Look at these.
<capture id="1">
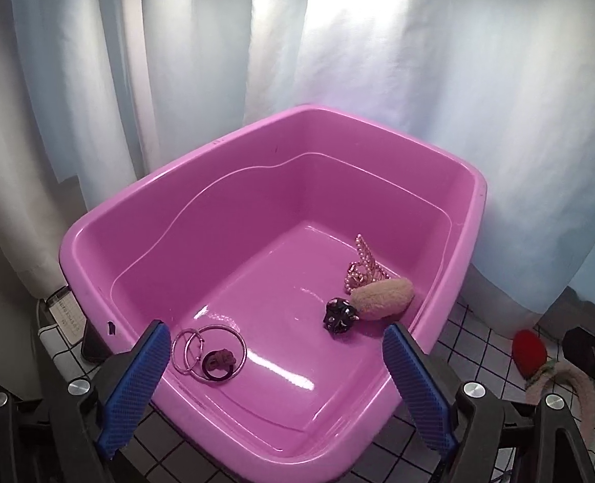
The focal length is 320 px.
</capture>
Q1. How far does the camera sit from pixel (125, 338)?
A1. ~0.143 m

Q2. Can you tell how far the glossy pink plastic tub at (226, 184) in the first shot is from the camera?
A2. ~0.325 m

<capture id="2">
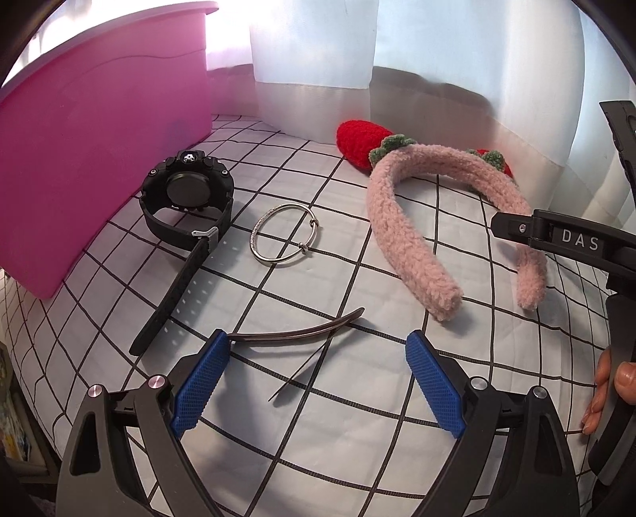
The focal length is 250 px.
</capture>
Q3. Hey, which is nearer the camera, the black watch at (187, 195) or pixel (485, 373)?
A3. pixel (485, 373)

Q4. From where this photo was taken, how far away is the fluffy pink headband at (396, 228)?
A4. ~0.137 m

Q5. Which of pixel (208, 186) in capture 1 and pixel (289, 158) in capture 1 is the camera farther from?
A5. pixel (289, 158) in capture 1

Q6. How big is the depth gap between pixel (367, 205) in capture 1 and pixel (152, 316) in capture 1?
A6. ~0.113 m

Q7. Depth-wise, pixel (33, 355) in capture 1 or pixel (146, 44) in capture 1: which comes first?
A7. pixel (146, 44) in capture 1

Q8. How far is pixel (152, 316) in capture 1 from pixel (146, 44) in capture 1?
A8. ~0.332 m

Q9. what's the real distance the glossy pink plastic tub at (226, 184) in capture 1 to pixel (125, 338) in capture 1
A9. ~0.214 m

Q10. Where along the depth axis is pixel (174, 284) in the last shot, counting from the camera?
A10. ~0.116 m

